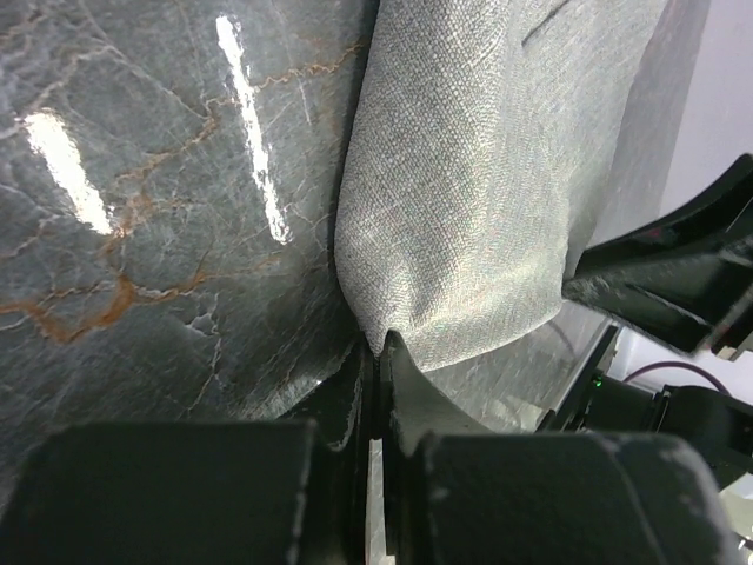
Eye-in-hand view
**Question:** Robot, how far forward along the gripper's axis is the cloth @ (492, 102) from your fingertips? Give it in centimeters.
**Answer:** about 4.0 centimeters

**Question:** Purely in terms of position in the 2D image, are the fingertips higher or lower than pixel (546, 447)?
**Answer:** higher

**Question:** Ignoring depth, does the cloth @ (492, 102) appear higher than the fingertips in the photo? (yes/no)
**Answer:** yes

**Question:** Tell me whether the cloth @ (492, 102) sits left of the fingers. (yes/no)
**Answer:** no

